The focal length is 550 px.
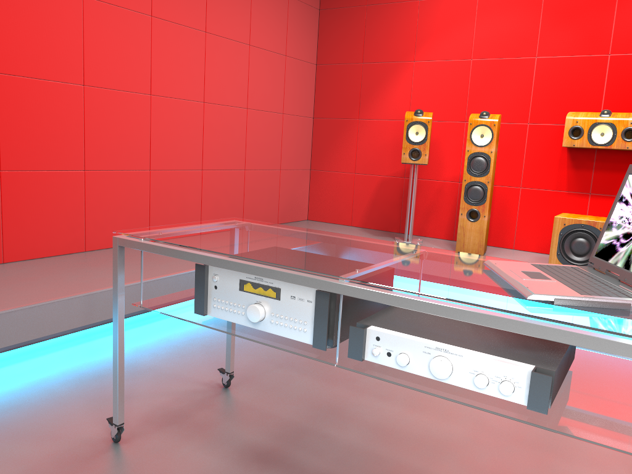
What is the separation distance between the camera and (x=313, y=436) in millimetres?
1864

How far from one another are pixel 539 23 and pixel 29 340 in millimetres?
4021

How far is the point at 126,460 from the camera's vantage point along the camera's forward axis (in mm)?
1665

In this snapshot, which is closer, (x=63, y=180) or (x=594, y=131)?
(x=63, y=180)

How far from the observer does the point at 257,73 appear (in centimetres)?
453

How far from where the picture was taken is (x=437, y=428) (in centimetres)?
197

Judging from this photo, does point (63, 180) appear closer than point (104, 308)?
No

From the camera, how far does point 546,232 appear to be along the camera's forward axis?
14.0 feet

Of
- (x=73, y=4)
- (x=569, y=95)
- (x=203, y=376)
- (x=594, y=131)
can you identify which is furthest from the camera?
(x=569, y=95)

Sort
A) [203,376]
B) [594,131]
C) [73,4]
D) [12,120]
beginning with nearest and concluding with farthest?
[203,376]
[12,120]
[73,4]
[594,131]

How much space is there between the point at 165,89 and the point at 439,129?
2.28 metres

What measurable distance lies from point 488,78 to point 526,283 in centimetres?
362

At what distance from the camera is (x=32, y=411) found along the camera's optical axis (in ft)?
6.29

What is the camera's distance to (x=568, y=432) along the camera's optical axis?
1008 millimetres

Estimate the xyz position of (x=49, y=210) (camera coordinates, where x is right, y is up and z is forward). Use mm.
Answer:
(-1536, 151, 3150)

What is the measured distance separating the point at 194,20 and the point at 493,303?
348 centimetres

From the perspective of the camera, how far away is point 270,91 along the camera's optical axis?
4707 millimetres

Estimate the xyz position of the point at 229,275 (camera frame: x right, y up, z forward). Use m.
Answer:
(-0.23, -0.10, 1.46)

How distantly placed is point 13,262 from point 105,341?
849 mm

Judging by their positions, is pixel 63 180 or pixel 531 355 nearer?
pixel 531 355

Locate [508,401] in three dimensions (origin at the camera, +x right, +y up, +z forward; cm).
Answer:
(39, -34, 112)

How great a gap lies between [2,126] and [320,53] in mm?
3103

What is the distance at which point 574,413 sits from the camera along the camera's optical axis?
1.09 metres
